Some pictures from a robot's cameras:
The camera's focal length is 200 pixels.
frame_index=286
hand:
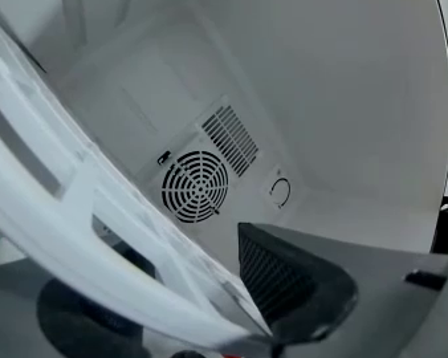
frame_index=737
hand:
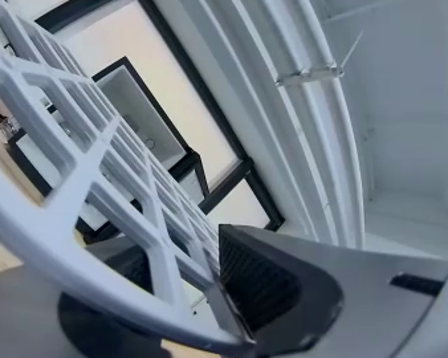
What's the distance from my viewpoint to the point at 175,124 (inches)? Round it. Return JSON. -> {"value_in": 53}
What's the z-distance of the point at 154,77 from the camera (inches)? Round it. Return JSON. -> {"value_in": 46}
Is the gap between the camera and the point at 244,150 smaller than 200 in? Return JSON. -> {"value": true}
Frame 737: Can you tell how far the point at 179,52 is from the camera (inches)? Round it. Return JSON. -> {"value_in": 46}
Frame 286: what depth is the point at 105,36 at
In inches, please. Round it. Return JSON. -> {"value_in": 4}
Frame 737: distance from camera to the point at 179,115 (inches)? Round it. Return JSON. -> {"value_in": 53}
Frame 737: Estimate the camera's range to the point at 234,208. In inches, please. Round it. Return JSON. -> {"value_in": 73}
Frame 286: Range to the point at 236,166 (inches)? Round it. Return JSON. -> {"value_in": 10}
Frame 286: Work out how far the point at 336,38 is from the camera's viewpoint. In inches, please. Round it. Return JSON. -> {"value_in": 5}
